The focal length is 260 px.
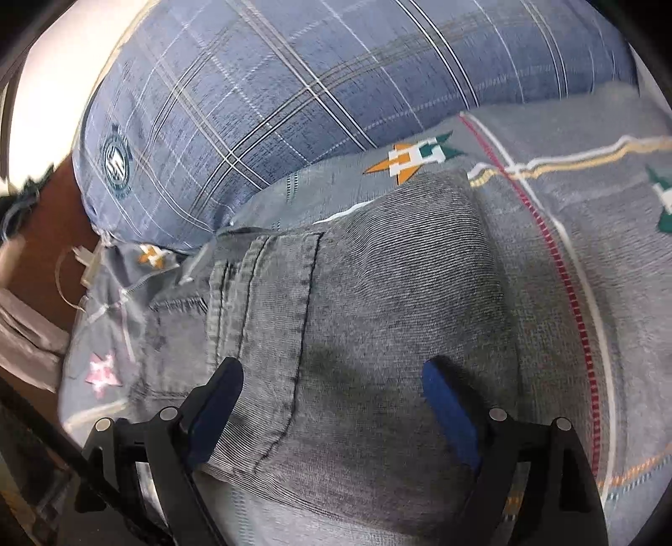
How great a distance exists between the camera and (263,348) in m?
0.17

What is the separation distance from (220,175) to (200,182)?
0.142 ft

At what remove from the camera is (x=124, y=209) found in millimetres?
419

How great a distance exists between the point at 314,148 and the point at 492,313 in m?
0.31

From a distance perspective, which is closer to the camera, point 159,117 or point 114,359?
point 159,117

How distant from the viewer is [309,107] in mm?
263

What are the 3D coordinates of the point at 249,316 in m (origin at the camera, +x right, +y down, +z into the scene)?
(-0.060, 0.020, 0.182)

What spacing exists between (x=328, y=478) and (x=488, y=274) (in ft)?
0.42

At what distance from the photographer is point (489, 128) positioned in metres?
0.18

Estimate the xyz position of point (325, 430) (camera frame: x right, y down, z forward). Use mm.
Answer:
(-4, 76, 124)

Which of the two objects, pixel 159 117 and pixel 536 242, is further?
pixel 159 117

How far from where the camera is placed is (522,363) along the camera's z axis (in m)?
0.10

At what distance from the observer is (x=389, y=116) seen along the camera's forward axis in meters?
0.26

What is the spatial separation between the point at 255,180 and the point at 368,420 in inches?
14.10

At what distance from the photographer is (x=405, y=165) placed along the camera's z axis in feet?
0.73

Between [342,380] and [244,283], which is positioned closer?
[342,380]

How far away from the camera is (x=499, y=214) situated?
5.23 inches

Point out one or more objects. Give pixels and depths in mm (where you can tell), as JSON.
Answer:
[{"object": "blue plaid pillow", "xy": [294, 105], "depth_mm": 261}, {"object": "grey patterned bedsheet", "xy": [608, 252]}]
